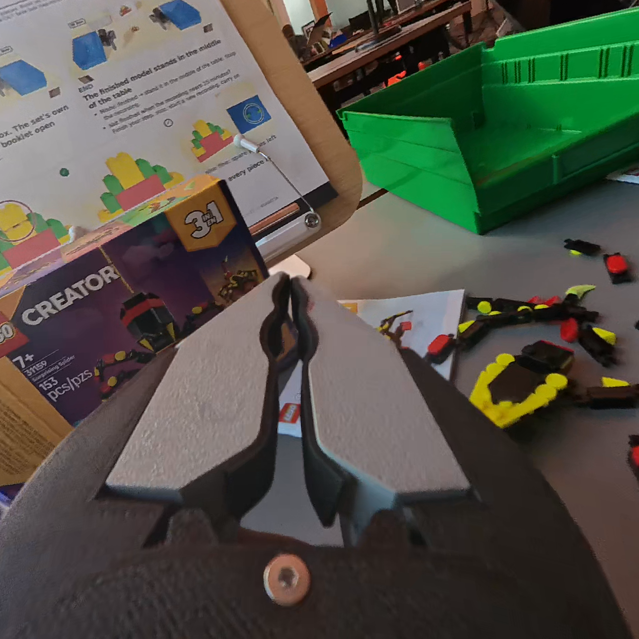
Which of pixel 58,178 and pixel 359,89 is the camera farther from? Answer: Pixel 359,89.
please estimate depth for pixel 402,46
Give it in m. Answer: 1.753 m.
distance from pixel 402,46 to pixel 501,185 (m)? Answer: 1.869 m.
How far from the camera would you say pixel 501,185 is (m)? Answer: 0.299 m.
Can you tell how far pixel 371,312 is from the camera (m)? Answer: 0.302 m.
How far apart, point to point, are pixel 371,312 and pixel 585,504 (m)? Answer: 0.175 m.
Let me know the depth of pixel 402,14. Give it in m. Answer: 4.580 m.
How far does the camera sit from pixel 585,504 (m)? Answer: 0.159 m.
